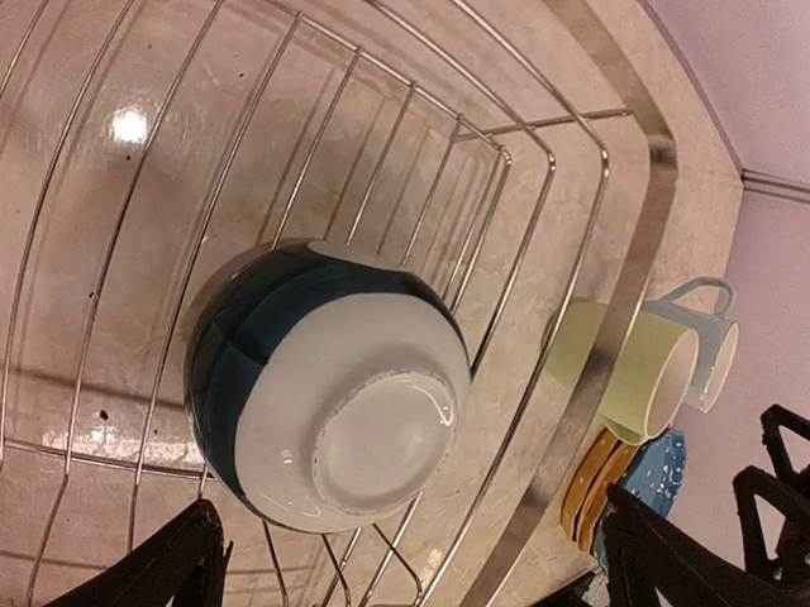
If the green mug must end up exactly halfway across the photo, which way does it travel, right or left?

left

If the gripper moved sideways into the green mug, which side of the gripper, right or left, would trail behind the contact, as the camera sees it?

left

